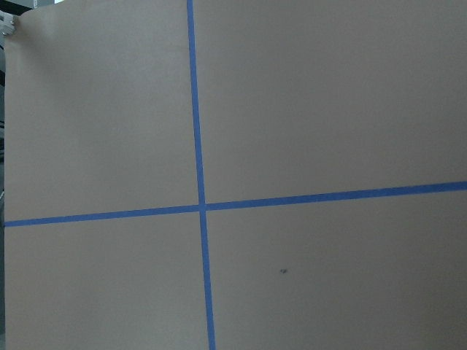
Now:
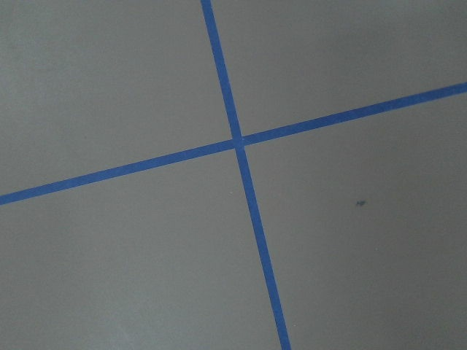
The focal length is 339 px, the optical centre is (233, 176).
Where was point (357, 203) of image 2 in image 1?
[282, 270]
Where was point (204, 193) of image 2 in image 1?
[173, 240]
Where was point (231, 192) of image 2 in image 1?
[192, 243]
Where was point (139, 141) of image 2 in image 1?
[136, 196]
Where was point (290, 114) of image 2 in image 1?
[240, 192]
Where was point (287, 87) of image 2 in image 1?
[241, 173]
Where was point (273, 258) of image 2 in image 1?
[214, 299]
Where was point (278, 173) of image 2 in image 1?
[226, 235]
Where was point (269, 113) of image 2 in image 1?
[226, 189]
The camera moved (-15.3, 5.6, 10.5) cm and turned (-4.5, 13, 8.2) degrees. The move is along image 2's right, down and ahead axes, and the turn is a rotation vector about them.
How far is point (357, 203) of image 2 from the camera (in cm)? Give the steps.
Match in image 1: (282, 270)
Lens distortion: small
Corrected for the turn = (282, 270) rotated by (4.5, -13, -8.2) degrees = (215, 239)
Shift in x = 215 − 357 = -142 px
Pixels from centre = 215 − 233 = -18 px
Depth = (focal length × move right − pixels from centre × move ahead) ÷ shift = (339 × (-15.3) − (-18) × 10.5) ÷ (-142) = (-5186.7 − (-189)) ÷ (-142) = -4997.7 ÷ (-142) = 35.2 cm
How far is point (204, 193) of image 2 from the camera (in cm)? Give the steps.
Match in image 1: (173, 240)
Lens distortion: small
Corrected for the turn = (173, 240) rotated by (4.5, -13, -8.2) degrees = (99, 230)
Shift in x = 99 − 204 = -105 px
Pixels from centre = 99 − 233 = -134 px
Depth = (focal length × move right − pixels from centre × move ahead) ÷ shift = (339 × (-15.3) − (-134) × 10.5) ÷ (-105) = (-5186.7 − (-1407)) ÷ (-105) = -3779.7 ÷ (-105) = 36.0 cm
